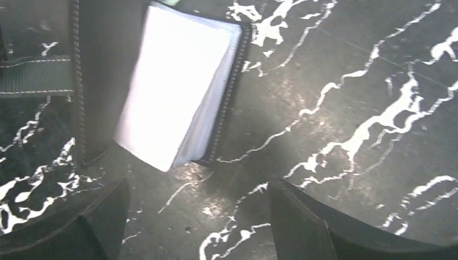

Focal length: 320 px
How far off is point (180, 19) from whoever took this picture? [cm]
20.9 cm.
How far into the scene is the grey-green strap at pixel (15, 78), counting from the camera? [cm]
15.6 cm.
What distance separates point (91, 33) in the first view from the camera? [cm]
15.8 cm.
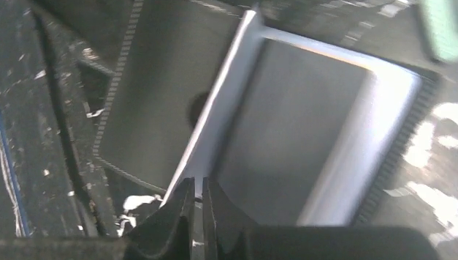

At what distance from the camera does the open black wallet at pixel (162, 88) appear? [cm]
17.4 cm.
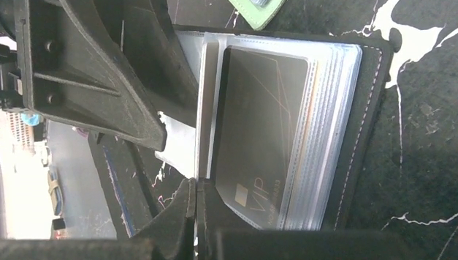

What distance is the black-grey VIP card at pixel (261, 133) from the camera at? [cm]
15.8 cm.
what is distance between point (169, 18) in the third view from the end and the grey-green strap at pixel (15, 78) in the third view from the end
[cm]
9.9 cm.
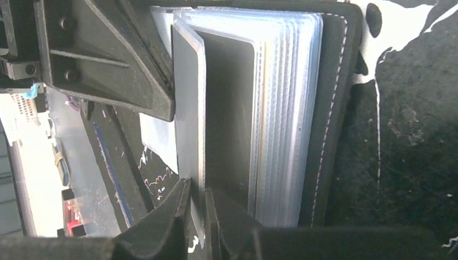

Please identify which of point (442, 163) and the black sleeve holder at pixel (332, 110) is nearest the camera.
Point (442, 163).
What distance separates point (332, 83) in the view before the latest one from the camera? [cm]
13.5 cm.
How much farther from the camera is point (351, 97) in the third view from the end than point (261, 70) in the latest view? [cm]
5.0 cm.
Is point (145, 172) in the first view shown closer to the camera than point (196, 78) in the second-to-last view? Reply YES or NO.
NO.
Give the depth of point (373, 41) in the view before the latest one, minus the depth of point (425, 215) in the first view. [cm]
-8.0 cm.
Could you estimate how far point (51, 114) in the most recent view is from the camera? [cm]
89.7 cm.
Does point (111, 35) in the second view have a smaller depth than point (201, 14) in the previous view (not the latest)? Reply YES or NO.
YES.
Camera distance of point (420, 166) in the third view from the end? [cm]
15.2 cm.
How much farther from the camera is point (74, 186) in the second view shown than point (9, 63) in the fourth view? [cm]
6.6 cm.
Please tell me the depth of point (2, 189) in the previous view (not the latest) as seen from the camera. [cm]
216.8 cm.
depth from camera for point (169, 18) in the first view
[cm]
20.8 cm.
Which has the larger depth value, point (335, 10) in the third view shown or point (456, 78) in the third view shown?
Point (335, 10) in the third view shown.
